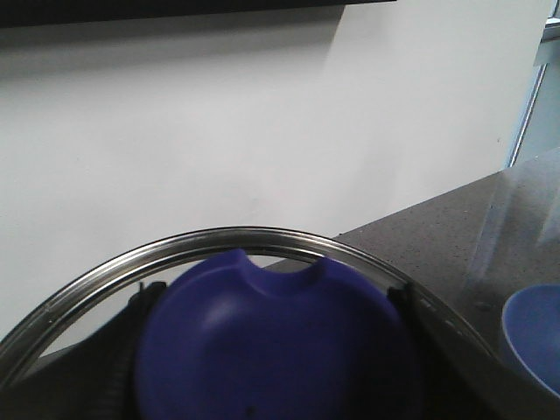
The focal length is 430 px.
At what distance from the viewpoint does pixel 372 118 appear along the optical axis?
1.712 ft

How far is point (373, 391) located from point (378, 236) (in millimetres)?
515

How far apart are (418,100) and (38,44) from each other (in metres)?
0.429

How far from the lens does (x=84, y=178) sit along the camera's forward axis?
13.97 inches

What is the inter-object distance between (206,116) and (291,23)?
0.118 meters

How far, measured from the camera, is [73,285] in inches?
5.91

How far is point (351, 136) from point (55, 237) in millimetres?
329

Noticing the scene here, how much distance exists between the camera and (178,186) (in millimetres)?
410

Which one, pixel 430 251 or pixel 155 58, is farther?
pixel 430 251

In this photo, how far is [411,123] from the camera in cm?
56.9

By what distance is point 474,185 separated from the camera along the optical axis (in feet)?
2.377

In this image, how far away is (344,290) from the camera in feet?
0.320

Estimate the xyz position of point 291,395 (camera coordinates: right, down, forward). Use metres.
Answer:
(0.002, 0.042, 0.090)

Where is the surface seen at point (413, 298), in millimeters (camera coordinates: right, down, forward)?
(30, 24, 98)

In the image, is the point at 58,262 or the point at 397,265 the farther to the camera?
the point at 397,265

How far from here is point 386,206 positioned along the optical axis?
62.6cm

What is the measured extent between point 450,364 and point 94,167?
33.8cm

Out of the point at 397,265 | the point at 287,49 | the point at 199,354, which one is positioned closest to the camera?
the point at 199,354

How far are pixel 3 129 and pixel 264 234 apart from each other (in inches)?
9.34

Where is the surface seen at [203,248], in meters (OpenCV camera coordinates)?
(-0.030, 0.022, 0.169)

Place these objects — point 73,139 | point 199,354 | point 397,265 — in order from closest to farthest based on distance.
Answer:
point 199,354 → point 73,139 → point 397,265

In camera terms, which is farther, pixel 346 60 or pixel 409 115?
pixel 409 115

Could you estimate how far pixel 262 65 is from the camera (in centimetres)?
40.3
